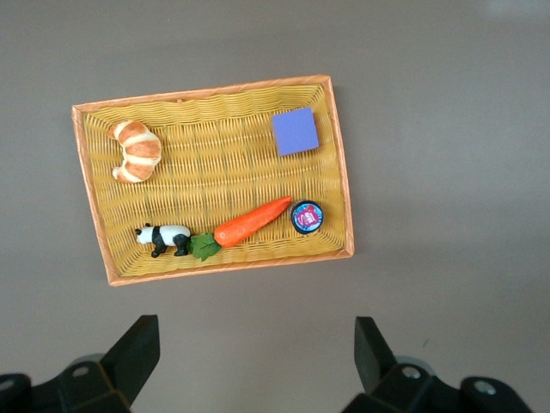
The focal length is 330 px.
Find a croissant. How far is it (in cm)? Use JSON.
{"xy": [142, 150], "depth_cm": 51.4}
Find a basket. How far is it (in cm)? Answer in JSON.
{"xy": [220, 168], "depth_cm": 56.7}
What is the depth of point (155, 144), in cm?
52.5
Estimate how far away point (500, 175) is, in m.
0.58
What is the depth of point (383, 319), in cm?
60.7
